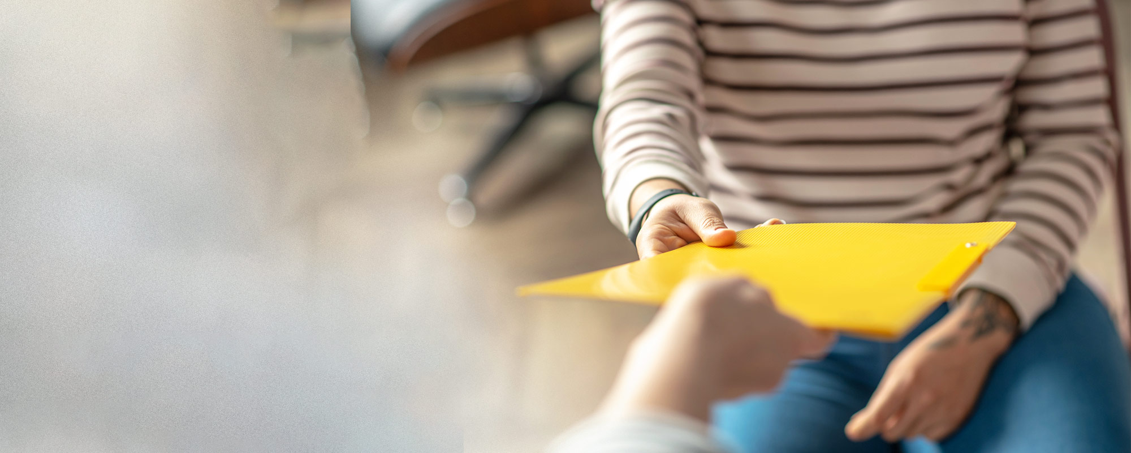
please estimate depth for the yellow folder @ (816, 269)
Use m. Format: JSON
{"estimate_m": 0.60}
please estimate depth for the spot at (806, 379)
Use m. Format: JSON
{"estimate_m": 0.88}
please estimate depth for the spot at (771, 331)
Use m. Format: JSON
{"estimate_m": 0.53}
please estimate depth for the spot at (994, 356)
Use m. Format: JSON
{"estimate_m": 0.86}
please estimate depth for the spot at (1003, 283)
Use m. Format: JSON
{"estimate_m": 0.87}
